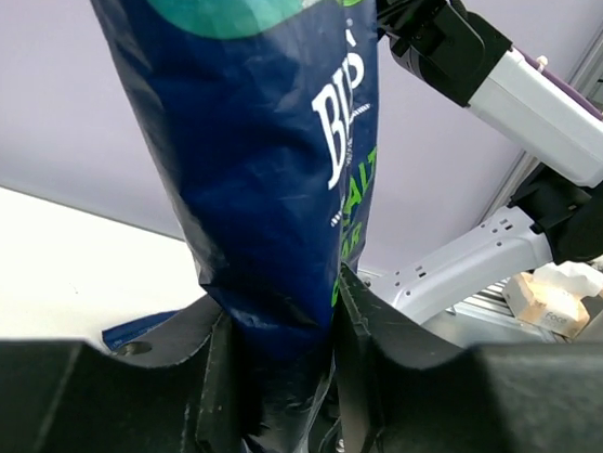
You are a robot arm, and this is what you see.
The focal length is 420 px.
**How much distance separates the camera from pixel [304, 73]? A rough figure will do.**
7 cm

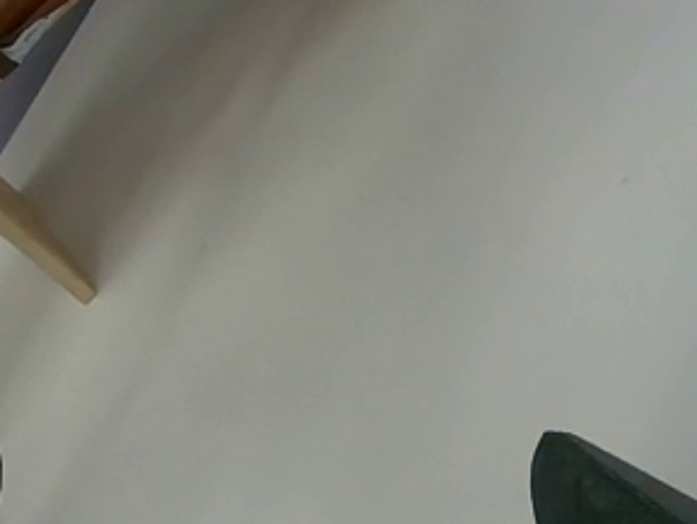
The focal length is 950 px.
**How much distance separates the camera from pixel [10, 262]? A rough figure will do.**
87 cm

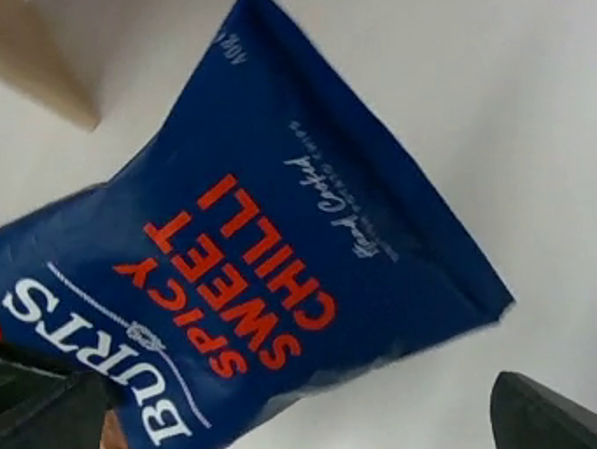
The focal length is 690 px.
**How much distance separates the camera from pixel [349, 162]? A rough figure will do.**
19 cm

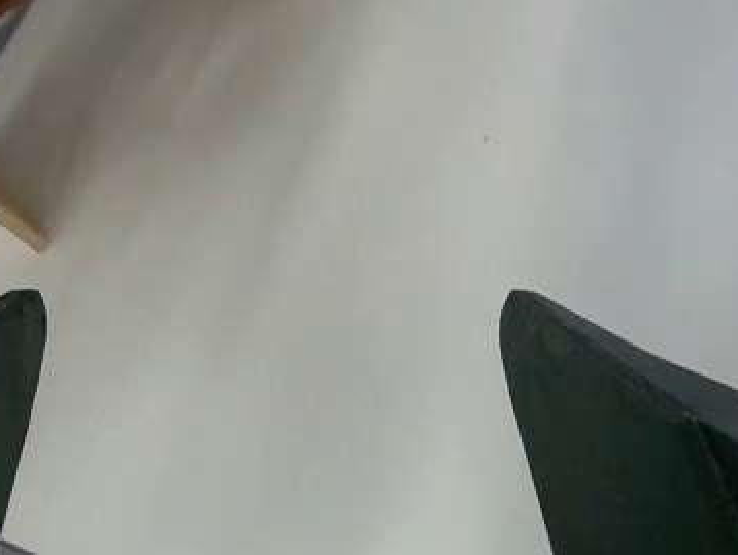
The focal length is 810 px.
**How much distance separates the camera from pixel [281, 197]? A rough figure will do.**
70 cm

